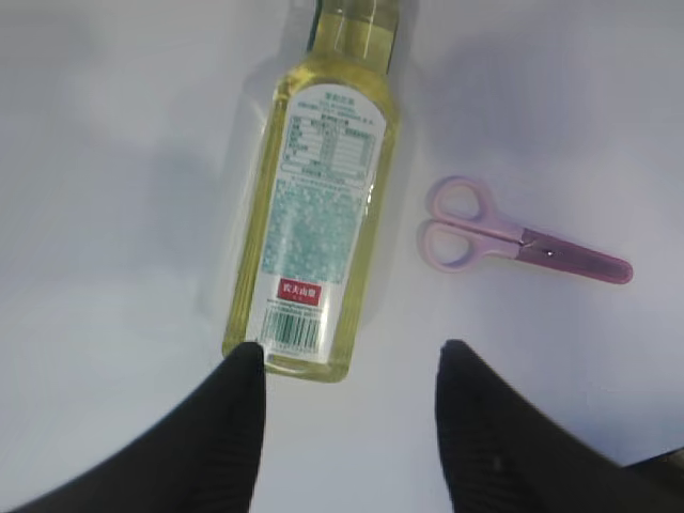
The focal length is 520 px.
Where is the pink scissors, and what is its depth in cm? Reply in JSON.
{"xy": [493, 235], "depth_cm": 29.3}
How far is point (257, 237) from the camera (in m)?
0.228
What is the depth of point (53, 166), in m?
0.275
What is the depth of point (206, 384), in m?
0.096
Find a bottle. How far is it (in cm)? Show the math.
Pixel: (333, 122)
Edge pixels: (258, 170), (382, 196)
Span in the image = √((382 - 258)² + (196 - 170)²) = 127 px
Physical span ≈ 5.6 cm
Depth = focal length · physical span / span in the image = 520 · 5.6 / 127 = 22.9 cm
